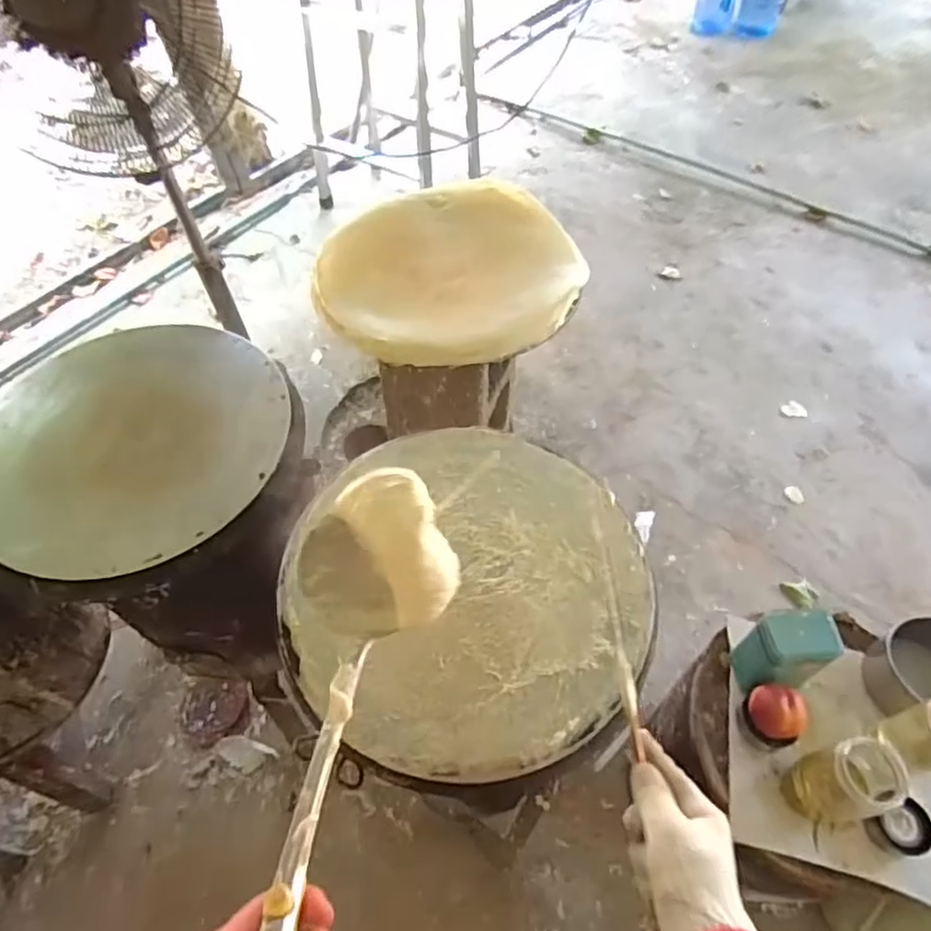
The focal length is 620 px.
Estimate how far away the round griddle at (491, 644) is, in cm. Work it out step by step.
Edge pixels: (278, 606), (657, 606)
Real span: about 40.7 cm
Apparent span = 657 - 278 = 379 px
Distance = focal length * real span / apparent span = 620 * 40.7 / 379 = 66.6 cm
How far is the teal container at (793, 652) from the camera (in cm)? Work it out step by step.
Edge pixels: (731, 651), (844, 651)
Real span: about 15.3 cm
Apparent span = 844 - 731 = 113 px
Distance = focal length * real span / apparent span = 620 * 15.3 / 113 = 83.9 cm
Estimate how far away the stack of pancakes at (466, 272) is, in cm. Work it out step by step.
Edge pixels: (315, 306), (580, 251)
Real span: about 39.7 cm
Apparent span = sqrt((580 - 315)^2 + (306 - 251)^2) = 271 px
Distance = focal length * real span / apparent span = 620 * 39.7 / 271 = 90.8 cm
